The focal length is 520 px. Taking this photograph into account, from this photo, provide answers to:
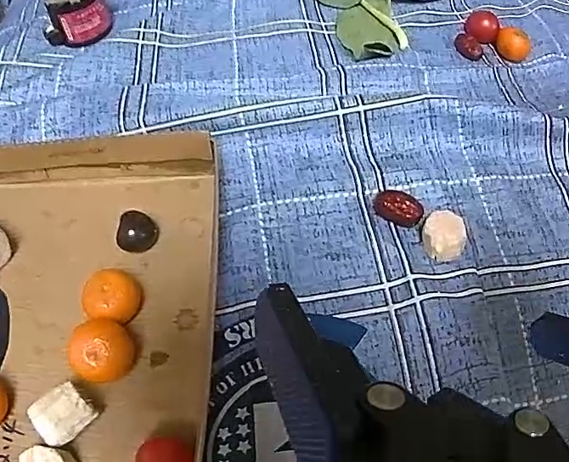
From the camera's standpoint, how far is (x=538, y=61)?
0.42m

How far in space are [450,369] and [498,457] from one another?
0.22 meters

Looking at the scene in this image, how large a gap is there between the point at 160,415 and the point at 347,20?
1.197 feet

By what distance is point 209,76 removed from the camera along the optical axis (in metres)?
0.42

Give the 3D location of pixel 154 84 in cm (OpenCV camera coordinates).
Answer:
(-10.0, -11.4, 38.7)

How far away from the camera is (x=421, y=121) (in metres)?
0.36

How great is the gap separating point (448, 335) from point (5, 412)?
25.5cm

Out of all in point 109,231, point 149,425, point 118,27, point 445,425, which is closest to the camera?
point 445,425

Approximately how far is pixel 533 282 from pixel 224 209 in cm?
21.1

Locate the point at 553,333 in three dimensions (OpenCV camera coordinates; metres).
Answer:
(0.109, 0.042, 0.185)

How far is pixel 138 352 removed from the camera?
11.22 inches

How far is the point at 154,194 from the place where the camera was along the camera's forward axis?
0.35 metres

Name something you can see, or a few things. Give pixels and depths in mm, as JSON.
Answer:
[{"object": "small red jar", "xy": [79, 10], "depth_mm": 425}]

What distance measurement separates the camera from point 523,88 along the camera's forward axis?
0.40 metres

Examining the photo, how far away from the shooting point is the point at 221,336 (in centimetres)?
29.4

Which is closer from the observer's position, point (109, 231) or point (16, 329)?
point (16, 329)

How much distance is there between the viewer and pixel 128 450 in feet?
0.83

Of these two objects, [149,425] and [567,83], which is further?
[567,83]
